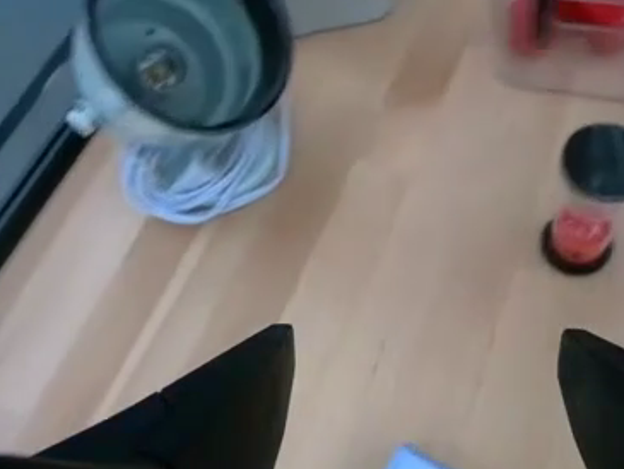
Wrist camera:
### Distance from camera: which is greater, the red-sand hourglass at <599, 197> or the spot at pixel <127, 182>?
I'd go with the spot at pixel <127, 182>.

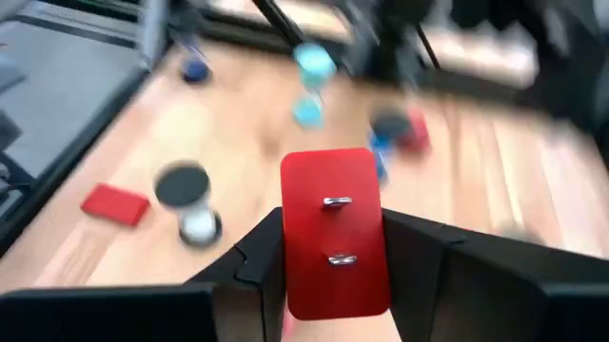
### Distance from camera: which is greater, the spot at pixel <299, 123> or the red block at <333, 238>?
I'd go with the spot at pixel <299, 123>.

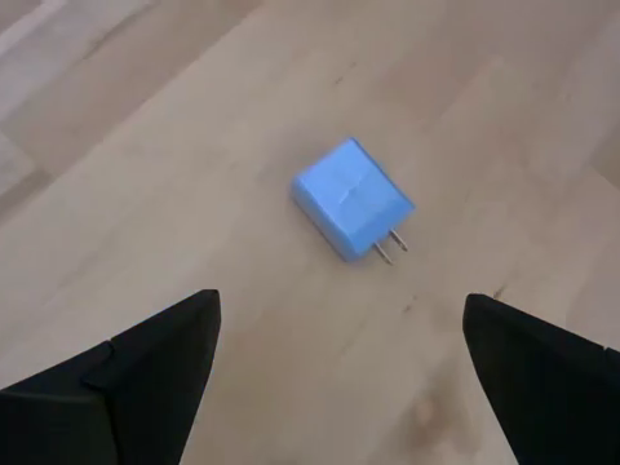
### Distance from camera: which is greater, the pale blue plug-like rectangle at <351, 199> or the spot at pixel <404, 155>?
I'd go with the spot at pixel <404, 155>.

